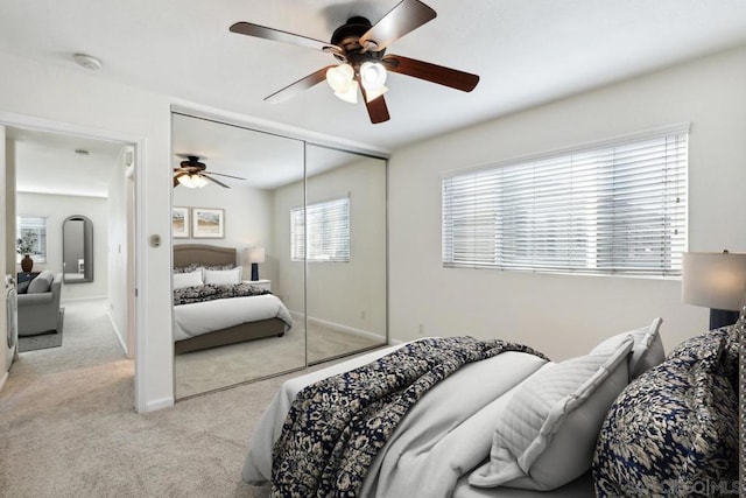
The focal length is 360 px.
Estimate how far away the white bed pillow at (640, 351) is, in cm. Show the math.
Endpoints: (590, 353), (663, 320)
Physical size ≈ 29.7 cm
Size in pixels = √((663 − 590)² + (353 − 320)²) = 80 px
Depth = focal length × physical size ÷ size in pixels = 360 × 29.7 ÷ 80 = 133.7 cm
